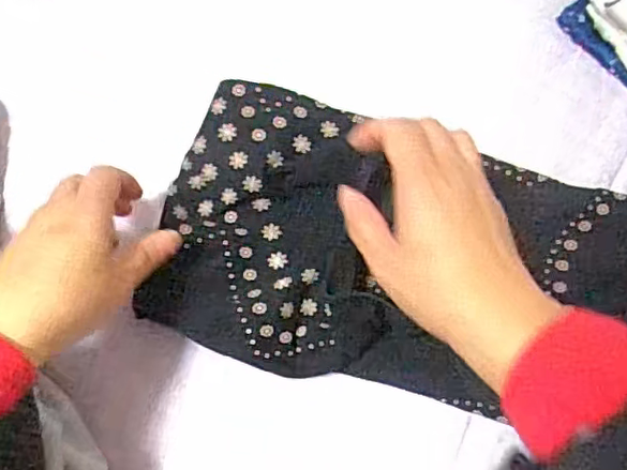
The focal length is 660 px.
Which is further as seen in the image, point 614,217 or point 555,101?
point 555,101

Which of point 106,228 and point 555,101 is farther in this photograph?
point 555,101

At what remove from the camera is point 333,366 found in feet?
1.42

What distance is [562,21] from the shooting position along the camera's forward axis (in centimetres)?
47.8

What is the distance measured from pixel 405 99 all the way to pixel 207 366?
267mm

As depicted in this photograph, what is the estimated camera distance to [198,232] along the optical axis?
438mm

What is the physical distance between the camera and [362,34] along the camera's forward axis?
1.797 ft

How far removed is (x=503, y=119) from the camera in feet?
1.68

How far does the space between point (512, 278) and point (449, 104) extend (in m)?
0.27

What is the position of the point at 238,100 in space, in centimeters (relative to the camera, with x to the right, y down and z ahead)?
(-5.0, -8.9, 43.6)

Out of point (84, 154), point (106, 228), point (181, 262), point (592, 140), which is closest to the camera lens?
point (106, 228)

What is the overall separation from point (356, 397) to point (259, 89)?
22.3 cm

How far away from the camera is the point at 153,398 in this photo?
0.44 m

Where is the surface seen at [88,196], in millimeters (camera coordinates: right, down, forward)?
(-124, -21, 366)

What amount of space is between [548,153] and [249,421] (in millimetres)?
297

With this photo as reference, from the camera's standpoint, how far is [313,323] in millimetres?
427

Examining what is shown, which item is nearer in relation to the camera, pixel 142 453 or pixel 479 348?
pixel 479 348

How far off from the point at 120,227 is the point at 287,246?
0.11 metres

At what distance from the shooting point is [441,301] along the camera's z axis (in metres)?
0.30

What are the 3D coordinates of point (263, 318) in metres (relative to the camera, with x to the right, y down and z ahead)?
(-0.031, 0.052, 0.412)

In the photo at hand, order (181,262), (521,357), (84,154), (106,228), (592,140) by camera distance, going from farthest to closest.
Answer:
(84,154) → (592,140) → (181,262) → (106,228) → (521,357)

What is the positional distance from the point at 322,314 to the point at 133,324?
124mm

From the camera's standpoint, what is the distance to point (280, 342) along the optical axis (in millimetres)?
417
